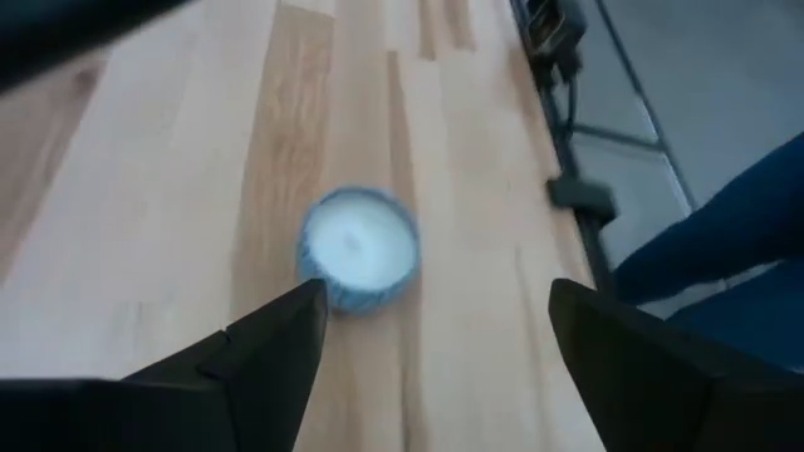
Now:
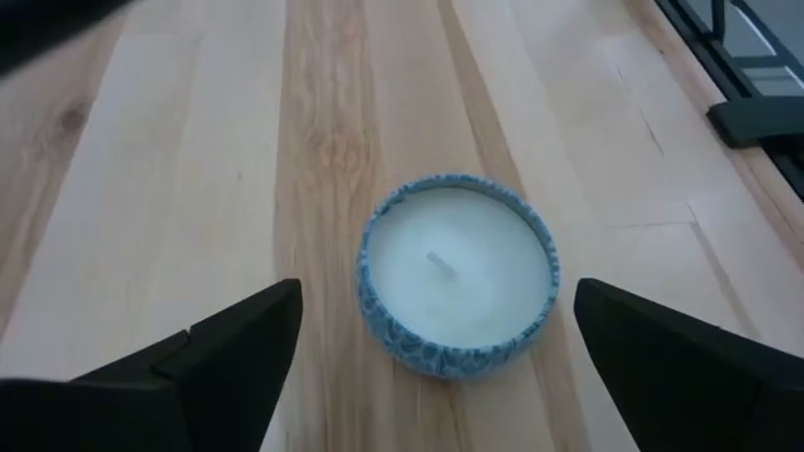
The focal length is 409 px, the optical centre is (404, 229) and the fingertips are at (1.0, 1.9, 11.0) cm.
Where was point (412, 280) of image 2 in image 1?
[333, 250]
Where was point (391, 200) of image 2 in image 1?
[328, 195]
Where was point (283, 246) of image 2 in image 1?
[245, 211]
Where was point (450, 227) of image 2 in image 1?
[363, 219]
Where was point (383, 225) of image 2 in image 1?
[321, 210]
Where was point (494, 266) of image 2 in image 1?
[384, 247]
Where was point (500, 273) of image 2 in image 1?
[385, 256]
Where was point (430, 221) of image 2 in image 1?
[351, 213]
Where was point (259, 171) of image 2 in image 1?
[233, 155]
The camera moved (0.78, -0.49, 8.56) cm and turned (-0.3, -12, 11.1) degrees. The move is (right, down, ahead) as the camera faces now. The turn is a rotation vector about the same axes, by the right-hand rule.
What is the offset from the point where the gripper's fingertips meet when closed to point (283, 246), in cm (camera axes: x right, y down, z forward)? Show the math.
Same point in image 1: (245, 211)
Lens distortion: small
With the camera's turn undone = (245, 211) rotated by (0.3, 12, -11.1) degrees = (336, 231)
Disparity in x = 336 - 283 = 53 px
Pixels from centre = 336 - 404 = -68 px
Depth = (focal length · move right - pixels from centre · move ahead) / disparity = (409 · 0.78 - (-68) · 8.56) / 53 = (319.02 - (-582.08)) / 53 = 901.1 / 53 = 17.0 cm
Right of the camera = (x - centre x) · depth / focal length = (283 - 404) · 17.0 / 409 = -5.0 cm
Down from the camera = (y - centre y) · depth / focal length = (246 - 229) · 17.0 / 409 = 0.7 cm
From the fingertips = (right, down, depth) - fingertips = (-5.0, 0.7, 17.0) - (1.0, 1.9, 11.0) = (-6.0, -1.2, 6.0) cm
Between the fingers? no
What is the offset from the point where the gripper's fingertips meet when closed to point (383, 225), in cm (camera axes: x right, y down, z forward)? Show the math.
Same point in image 1: (321, 210)
Lens distortion: small
With the camera's turn undone = (321, 210) rotated by (0.3, 12, -11.1) degrees = (405, 216)
Disparity in x = 405 - 383 = 22 px
Pixels from centre = 405 - 404 = 1 px
Depth = (focal length · move right - pixels from centre · move ahead) / disparity = (409 · 0.78 - 1 · 8.56) / 22 = (319.02 - 8.56) / 22 = 310.46 / 22 = 14.1 cm
Right of the camera = (x - centre x) · depth / focal length = (383 - 404) · 14.1 / 409 = -0.7 cm
Down from the camera = (y - centre y) · depth / focal length = (225 - 229) · 14.1 / 409 = -0.1 cm
From the fingertips = (right, down, depth) - fingertips = (-0.7, -0.1, 14.1) - (1.0, 1.9, 11.0) = (-1.7, -2.0, 3.1) cm
Between the fingers? no
